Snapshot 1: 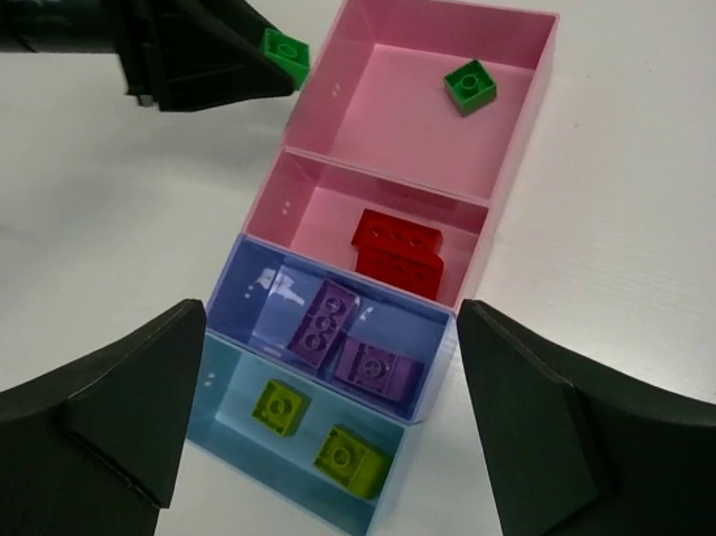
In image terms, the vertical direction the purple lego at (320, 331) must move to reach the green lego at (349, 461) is down.
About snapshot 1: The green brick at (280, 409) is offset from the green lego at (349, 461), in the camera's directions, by 5 cm left, 3 cm up and 3 cm forward.
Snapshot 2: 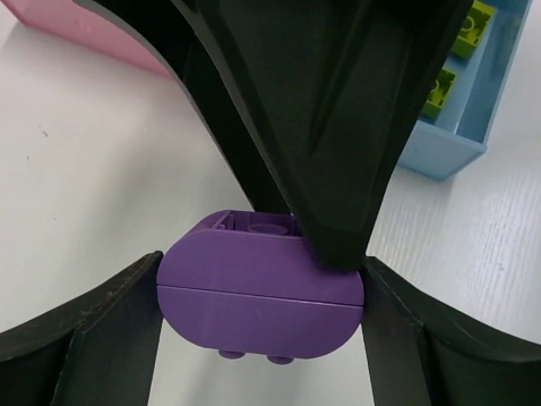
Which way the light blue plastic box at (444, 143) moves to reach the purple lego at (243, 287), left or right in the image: left.
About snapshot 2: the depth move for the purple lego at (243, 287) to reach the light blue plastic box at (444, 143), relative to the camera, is farther
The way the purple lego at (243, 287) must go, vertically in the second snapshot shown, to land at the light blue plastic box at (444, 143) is up.
